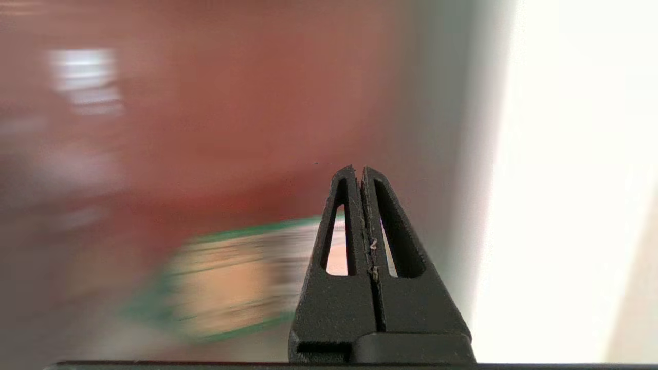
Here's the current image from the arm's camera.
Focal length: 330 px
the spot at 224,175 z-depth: 12.8 inches.
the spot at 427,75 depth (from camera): 14.3 inches.
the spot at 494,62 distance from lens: 14.5 inches.
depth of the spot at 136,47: 11.5 inches.
